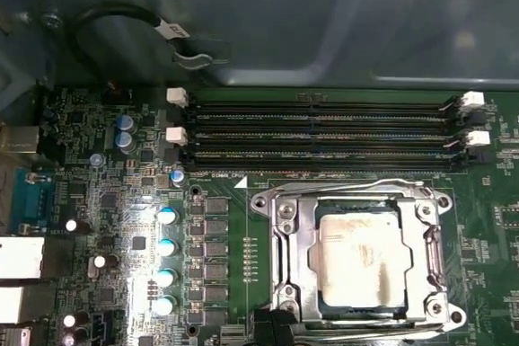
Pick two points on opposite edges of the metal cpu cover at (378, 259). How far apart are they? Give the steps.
Actual span ≈ 8.3 cm
Endpoints: (271, 264), (442, 257)
Span in pixels = √((442 − 271)² + (264 − 257)²) = 171 px
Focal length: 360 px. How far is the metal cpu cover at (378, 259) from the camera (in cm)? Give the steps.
Depth = focal length × actual span ÷ span in pixels = 360 × 8.3 ÷ 171 = 17.5 cm
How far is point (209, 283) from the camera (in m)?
0.168
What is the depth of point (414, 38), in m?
0.154
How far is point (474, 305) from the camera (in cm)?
17.3
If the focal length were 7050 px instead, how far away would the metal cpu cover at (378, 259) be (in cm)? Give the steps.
Depth = focal length × actual span ÷ span in pixels = 7050 × 8.3 ÷ 171 = 342.2 cm
